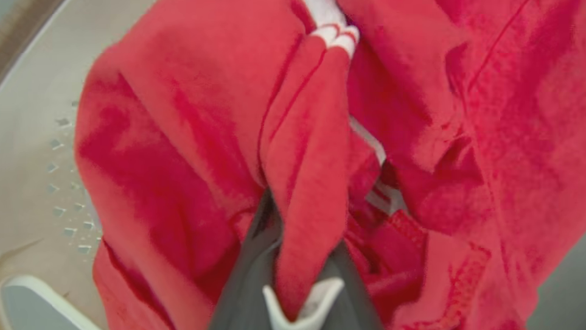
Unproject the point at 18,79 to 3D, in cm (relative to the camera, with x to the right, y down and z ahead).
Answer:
(-12.7, -4.0, 13.0)

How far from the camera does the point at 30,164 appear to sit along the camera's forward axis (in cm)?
14.5

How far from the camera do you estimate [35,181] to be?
147 millimetres

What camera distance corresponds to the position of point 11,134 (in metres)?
0.134

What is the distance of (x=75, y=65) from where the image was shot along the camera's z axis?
149 millimetres

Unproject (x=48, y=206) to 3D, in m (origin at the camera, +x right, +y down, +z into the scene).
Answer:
(-0.131, 0.022, 0.151)

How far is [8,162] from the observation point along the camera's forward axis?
0.442 ft

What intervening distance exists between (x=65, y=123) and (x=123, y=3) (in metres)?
0.073

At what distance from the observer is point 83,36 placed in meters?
0.144

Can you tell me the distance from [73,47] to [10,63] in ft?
0.093

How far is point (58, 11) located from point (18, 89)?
0.135ft

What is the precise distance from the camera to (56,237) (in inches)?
5.84

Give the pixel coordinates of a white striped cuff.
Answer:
(331,21)

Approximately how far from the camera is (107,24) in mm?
151

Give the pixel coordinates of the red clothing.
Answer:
[188,106]
